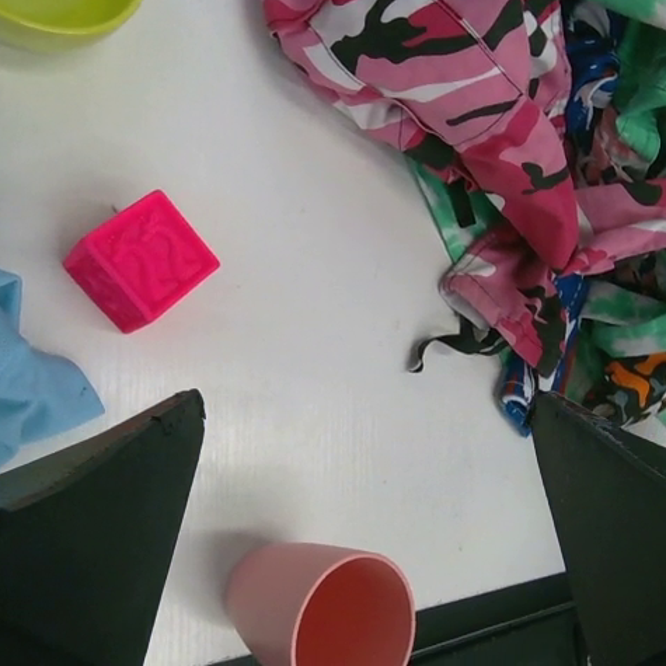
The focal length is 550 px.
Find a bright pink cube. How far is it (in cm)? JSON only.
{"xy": [140, 260], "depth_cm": 27.8}
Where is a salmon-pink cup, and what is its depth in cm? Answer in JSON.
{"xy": [327, 610], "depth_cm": 33.2}
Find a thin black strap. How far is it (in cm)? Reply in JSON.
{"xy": [464, 344], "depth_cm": 48.8}
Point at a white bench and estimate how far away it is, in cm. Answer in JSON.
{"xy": [299, 344], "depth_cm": 39.0}
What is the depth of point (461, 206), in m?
0.505
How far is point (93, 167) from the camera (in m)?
0.314
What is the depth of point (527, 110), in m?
0.386
